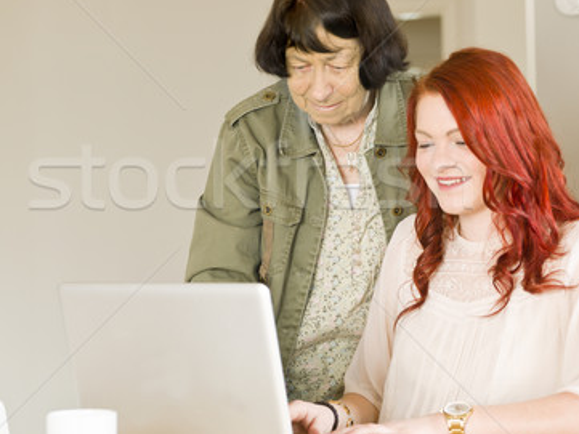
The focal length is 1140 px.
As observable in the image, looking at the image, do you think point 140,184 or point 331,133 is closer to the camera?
point 331,133

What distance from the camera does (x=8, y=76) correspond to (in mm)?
4810

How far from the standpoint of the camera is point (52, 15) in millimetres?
4880

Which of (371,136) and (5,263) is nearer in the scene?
(371,136)

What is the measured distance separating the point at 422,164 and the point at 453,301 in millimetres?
229

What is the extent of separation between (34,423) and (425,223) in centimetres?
325

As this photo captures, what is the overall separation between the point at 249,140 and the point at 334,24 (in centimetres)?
31

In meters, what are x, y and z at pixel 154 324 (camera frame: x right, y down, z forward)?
(-0.16, 0.13, 1.36)

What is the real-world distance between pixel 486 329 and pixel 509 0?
9.40 ft

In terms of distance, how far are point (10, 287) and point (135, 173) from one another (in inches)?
28.3

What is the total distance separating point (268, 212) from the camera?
227 centimetres

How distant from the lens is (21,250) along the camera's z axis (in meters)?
4.82

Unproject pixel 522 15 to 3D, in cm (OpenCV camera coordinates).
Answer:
(88, -77, 432)

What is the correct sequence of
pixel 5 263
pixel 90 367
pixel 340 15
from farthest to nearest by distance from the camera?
1. pixel 5 263
2. pixel 340 15
3. pixel 90 367

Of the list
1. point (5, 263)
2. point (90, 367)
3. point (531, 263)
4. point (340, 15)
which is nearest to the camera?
point (90, 367)

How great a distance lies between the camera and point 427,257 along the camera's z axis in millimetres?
1853

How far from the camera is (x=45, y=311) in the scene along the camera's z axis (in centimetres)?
483

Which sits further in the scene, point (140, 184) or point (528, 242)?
point (140, 184)

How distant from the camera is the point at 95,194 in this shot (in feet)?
16.2

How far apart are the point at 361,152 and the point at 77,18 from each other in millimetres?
2951

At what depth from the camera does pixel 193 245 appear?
2.34m

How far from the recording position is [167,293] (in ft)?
4.39

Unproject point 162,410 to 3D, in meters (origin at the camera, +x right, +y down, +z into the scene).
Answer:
(-0.16, 0.24, 1.41)
